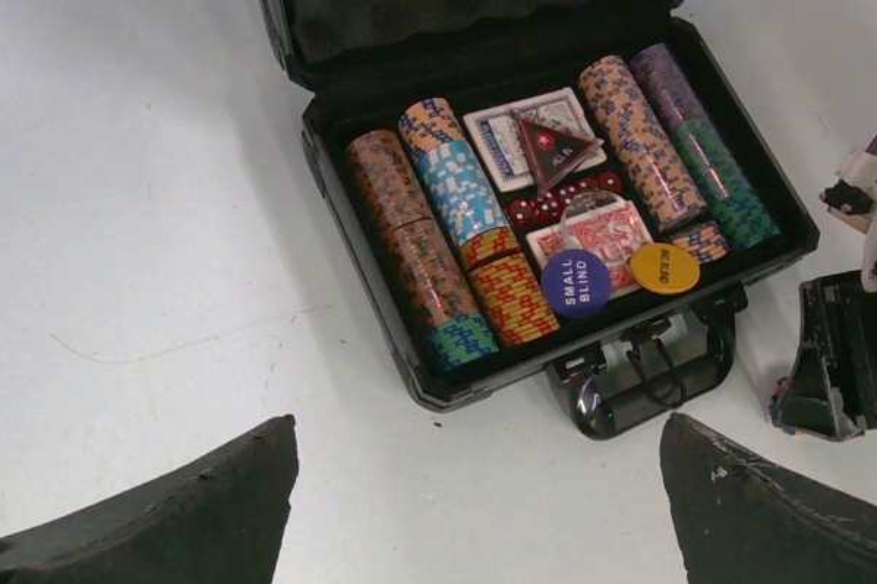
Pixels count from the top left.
Compute the lateral displacement of the yellow disc from the center of the fingertips. -> Estimate: 128 millimeters to the right.
Compute the lateral displacement of the case handle from the center of the fingertips. -> Estimate: 81 millimeters to the right.
Measured only along the gripper's pointing direction, how far away from the fingertips is the yellow disc? -> The yellow disc: 240 millimeters.
After going 100 millimeters forward, am I still short of the case handle? -> Yes
